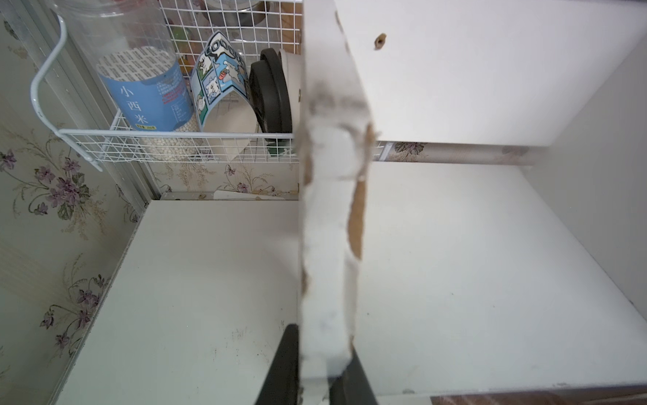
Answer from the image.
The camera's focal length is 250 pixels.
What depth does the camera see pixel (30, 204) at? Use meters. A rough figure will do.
It's 0.30 metres away.
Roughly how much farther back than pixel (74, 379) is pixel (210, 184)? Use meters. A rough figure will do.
Pixel (210, 184) is farther by 0.21 metres.
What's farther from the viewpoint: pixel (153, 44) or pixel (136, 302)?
Pixel (136, 302), it's more distant.
